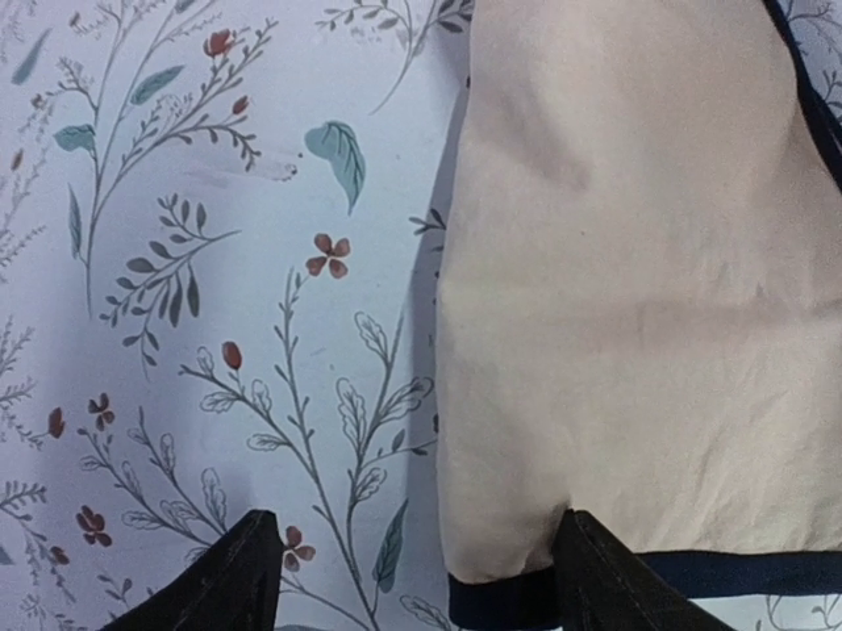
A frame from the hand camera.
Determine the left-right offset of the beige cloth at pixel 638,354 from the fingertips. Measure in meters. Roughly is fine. From here, 0.05 m to the right.
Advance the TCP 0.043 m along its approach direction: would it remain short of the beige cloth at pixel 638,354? no
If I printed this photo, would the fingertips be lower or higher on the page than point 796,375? In the photo, the fingertips appear lower than point 796,375.
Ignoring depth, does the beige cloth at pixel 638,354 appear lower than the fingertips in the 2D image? No.
